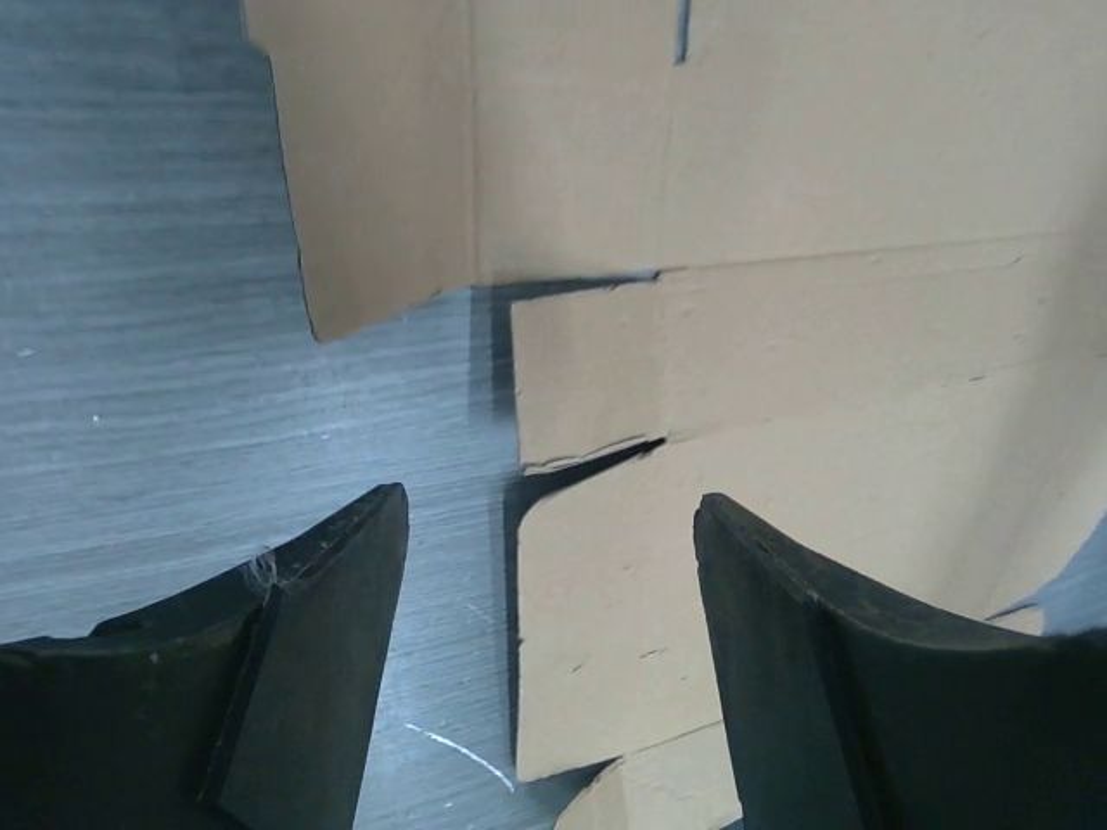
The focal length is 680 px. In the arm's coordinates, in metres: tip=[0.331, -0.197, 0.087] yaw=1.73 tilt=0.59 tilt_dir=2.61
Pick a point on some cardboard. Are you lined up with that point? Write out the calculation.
Cardboard: pixel (670, 785)
Where the gripper would land: (455, 379)
Error right in the image: about 0.105 m
Error up in the image: about -0.252 m
Image right, in the arm's axes = (cos(yaw), sin(yaw)) = (cos(1.73), sin(1.73)) = (-0.159, 0.987)
Image up, in the arm's axes = (-sin(yaw), cos(yaw)) = (-0.987, -0.159)
Move = error right * image right + error up * image up = 0.105 * (-0.159, 0.987) + (-0.252) * (-0.987, -0.159) = (0.232, 0.144) m
Goal = tip + move = (0.331, -0.197) + (0.232, 0.144) = (0.563, -0.053) m
Distance to move = sqrt(0.232^2 + 0.144^2) = 0.273 m
Lined up (within 0.02 m)? 0.273 >= 0.02, so no
